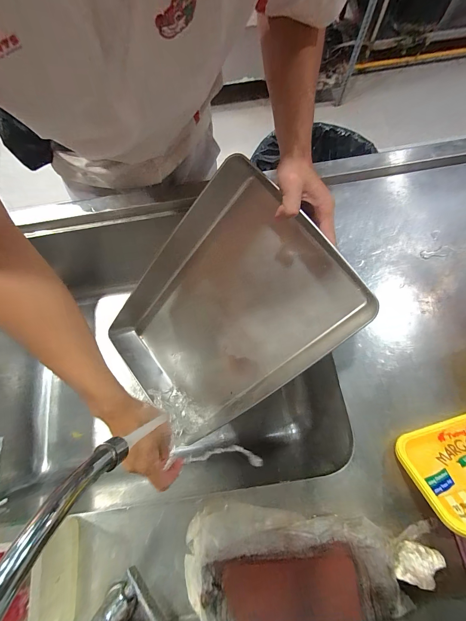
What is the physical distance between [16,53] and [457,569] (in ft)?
2.415

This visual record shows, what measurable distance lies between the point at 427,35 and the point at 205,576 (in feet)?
8.048

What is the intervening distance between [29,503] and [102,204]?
65.7 centimetres

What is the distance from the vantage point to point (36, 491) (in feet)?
1.887

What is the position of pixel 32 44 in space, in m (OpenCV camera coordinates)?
(-0.166, -0.220, 0.212)

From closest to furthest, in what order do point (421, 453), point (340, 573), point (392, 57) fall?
1. point (340, 573)
2. point (421, 453)
3. point (392, 57)

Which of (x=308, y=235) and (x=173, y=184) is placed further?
(x=173, y=184)

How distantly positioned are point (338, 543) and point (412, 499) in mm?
134

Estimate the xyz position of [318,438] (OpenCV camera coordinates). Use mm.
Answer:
(172, 258, 516)

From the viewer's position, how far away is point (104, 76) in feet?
0.847

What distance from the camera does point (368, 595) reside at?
29.1 cm

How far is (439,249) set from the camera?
1.514ft

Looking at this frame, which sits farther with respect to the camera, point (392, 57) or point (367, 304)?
point (392, 57)

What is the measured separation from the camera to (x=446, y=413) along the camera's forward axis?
0.383 metres

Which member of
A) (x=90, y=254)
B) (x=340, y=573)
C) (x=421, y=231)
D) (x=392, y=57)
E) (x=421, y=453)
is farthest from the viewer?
(x=392, y=57)

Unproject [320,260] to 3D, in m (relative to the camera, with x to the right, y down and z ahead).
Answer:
(0.123, -0.071, 0.363)

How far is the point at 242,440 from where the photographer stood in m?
0.621

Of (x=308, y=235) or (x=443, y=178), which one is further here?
(x=443, y=178)

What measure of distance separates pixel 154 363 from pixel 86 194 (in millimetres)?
401

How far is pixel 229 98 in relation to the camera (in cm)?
42.8

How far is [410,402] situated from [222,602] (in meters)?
0.361

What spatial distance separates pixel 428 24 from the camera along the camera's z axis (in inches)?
55.28

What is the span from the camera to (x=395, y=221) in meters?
0.490
